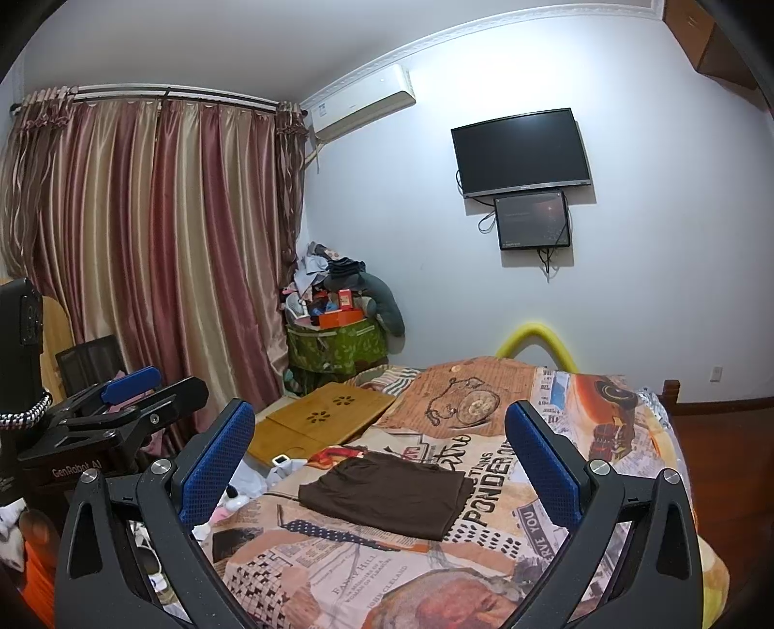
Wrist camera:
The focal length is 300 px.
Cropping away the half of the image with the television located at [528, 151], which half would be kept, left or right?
left

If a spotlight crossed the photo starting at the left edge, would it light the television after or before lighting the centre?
after

